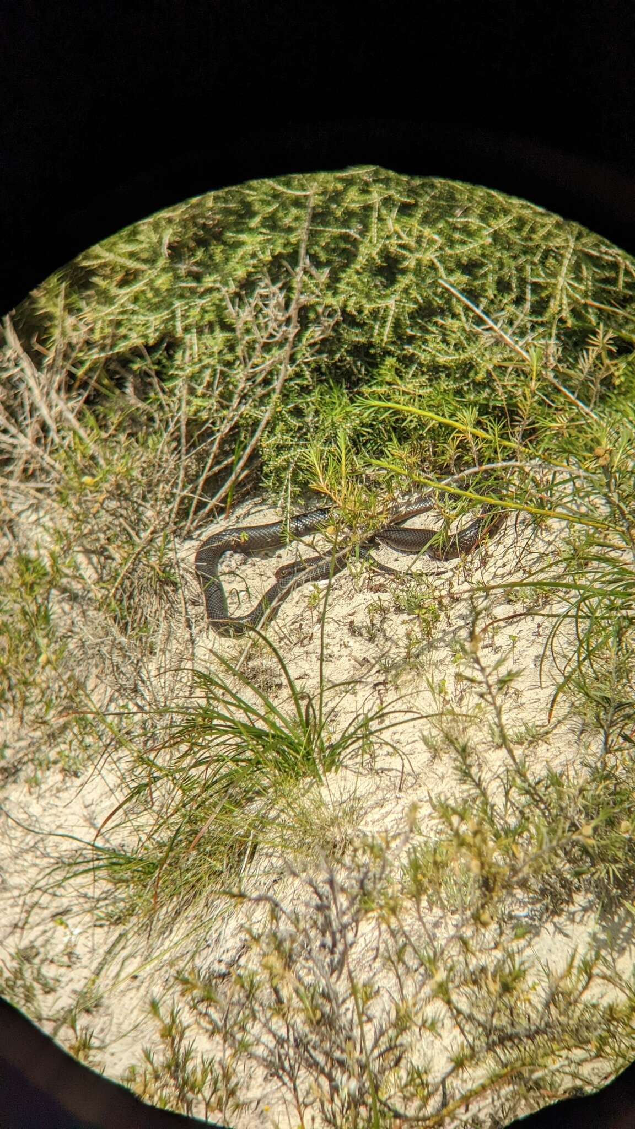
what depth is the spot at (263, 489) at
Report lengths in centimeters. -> 113.6
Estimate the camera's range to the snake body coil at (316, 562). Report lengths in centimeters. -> 111.5
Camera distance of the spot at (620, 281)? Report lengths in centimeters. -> 99.4
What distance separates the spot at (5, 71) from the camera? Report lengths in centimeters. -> 71.2
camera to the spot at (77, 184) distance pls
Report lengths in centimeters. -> 78.9
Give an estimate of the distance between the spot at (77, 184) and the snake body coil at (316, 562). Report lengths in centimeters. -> 59.6
